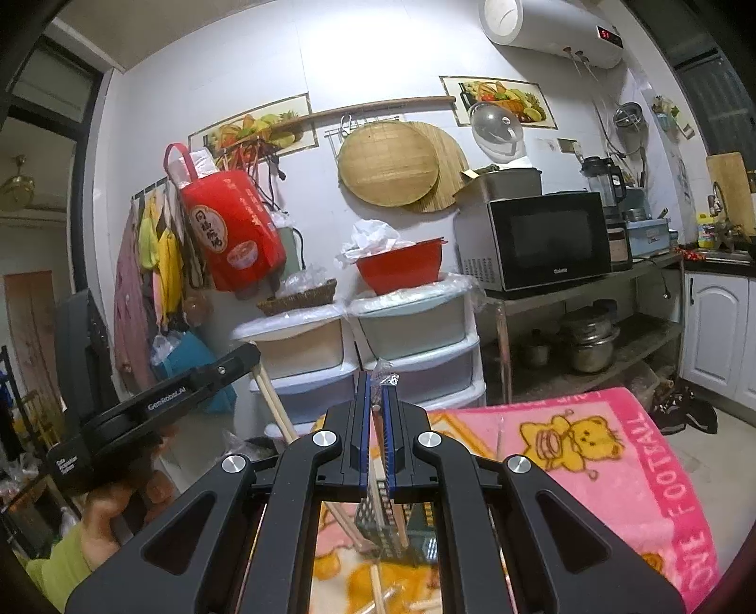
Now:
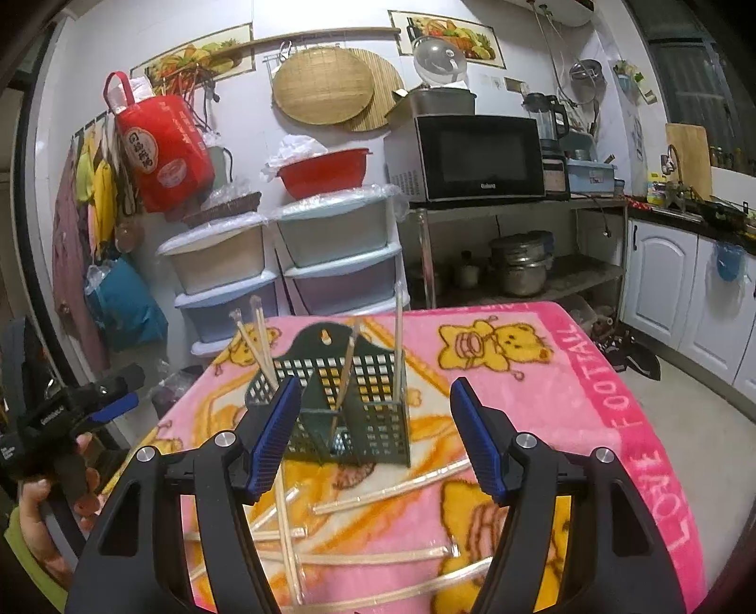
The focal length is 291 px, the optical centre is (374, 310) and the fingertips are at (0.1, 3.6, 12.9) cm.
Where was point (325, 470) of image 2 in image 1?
[419, 572]
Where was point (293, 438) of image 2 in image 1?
[393, 548]
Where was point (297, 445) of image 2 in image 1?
[394, 552]
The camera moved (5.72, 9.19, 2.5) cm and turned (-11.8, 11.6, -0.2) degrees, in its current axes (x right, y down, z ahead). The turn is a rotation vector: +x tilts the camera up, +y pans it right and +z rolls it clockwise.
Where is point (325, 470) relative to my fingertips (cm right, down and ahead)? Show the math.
In image 1: (419, 572)
Lens distortion: too large to triangulate
Estimated depth ≈ 31.1 cm
Right of the camera ≈ -6.0 cm
Down from the camera ≈ 19.4 cm
From the fingertips = (right, down, depth) − fingertips = (-6.0, 19.4, 31.1) − (0.1, 3.6, 12.9) = (-6.1, 15.8, 18.2) cm
Would closing now pinch that exact spot? no
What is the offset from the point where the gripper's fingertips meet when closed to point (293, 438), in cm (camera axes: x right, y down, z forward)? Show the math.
In image 1: (393, 548)
Lens distortion: too large to triangulate
Estimated depth ≈ 31.0 cm
Right of the camera ≈ -9.6 cm
Down from the camera ≈ 15.1 cm
From the fingertips = (right, down, depth) − fingertips = (-9.6, 15.1, 31.0) − (0.1, 3.6, 12.9) = (-9.7, 11.5, 18.1) cm
Would closing now pinch that exact spot? no
